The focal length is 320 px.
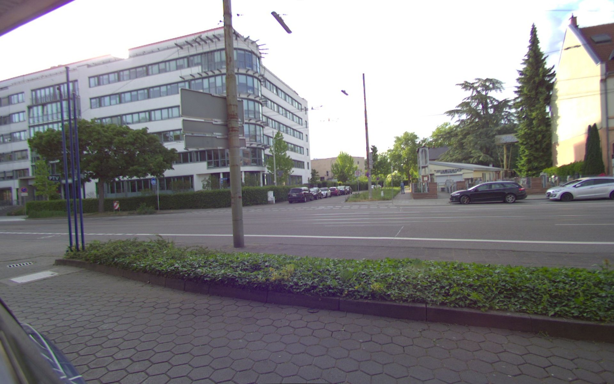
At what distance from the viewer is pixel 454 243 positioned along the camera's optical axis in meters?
9.03

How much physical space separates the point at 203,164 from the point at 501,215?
35782 millimetres

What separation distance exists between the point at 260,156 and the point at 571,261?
39.2m

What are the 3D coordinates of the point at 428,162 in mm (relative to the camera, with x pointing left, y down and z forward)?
(-11388, -2507, 28799)

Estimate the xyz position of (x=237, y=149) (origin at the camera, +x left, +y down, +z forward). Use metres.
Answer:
(1.88, -1.17, 9.30)

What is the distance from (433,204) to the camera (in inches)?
958

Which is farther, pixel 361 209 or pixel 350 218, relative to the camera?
pixel 361 209

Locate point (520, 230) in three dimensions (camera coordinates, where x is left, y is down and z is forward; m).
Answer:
(-6.96, 1.24, 10.16)

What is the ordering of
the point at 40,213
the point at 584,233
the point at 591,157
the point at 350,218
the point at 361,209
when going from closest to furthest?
1. the point at 584,233
2. the point at 350,218
3. the point at 361,209
4. the point at 591,157
5. the point at 40,213

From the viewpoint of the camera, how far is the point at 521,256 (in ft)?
22.0

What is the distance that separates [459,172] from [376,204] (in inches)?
782

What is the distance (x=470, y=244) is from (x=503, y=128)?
71112 millimetres

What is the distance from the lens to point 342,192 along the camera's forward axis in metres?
55.7

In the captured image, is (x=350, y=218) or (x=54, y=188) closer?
(x=350, y=218)

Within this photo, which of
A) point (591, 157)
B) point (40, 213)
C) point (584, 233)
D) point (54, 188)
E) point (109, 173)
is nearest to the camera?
point (584, 233)

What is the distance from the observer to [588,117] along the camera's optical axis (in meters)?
28.8

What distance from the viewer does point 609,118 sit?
26107 mm

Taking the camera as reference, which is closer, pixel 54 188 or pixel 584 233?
pixel 584 233

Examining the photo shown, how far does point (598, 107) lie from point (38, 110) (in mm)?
71727

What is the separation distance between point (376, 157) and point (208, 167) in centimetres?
2176

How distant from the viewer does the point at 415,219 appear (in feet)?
48.5

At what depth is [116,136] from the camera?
30597 mm

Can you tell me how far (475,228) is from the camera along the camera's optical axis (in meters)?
11.1
